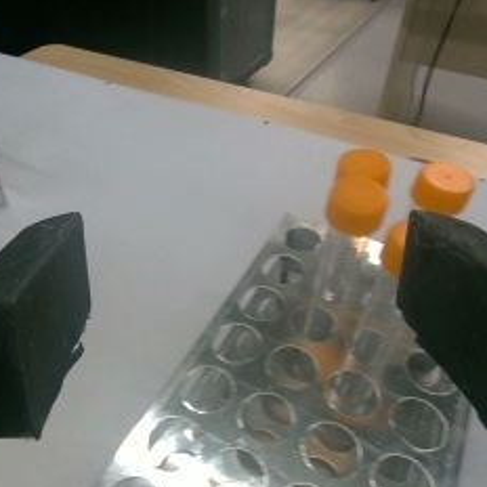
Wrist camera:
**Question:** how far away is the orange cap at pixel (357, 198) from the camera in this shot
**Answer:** It's about 15.9 cm away.

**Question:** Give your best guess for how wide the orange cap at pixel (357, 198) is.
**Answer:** 1.8 cm

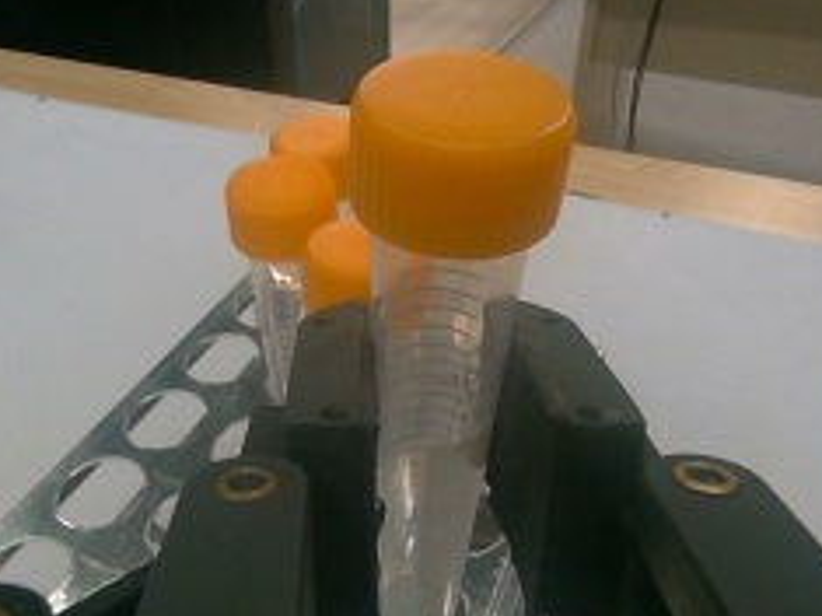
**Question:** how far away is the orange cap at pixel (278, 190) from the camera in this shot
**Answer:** It's about 14.0 cm away.

